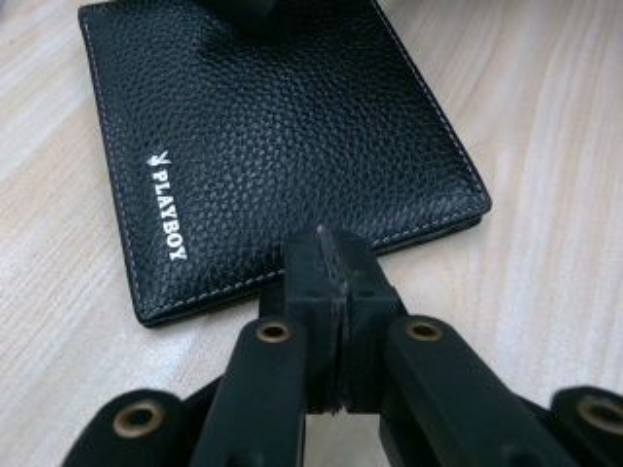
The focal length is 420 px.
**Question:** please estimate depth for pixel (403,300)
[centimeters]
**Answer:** 11.5

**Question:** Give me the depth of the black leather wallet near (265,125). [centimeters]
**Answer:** 12.4

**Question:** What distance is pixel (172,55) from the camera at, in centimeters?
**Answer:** 13.3

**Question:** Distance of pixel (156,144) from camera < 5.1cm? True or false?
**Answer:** false

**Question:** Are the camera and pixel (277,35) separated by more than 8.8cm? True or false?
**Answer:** true

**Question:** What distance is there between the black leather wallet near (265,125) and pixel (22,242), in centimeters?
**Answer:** 7.8

